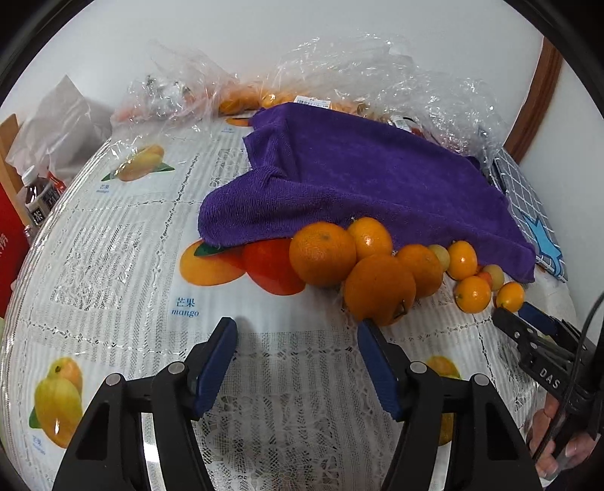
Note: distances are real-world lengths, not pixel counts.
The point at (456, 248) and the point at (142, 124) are 33.9 centimeters apart.
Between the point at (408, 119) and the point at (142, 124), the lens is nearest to the point at (142, 124).
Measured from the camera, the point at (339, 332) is 13.2 centimeters away.
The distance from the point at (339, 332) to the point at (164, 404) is 10.4 centimeters.
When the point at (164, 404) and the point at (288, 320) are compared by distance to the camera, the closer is the point at (164, 404).
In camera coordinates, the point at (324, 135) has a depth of 27.2 centimeters.
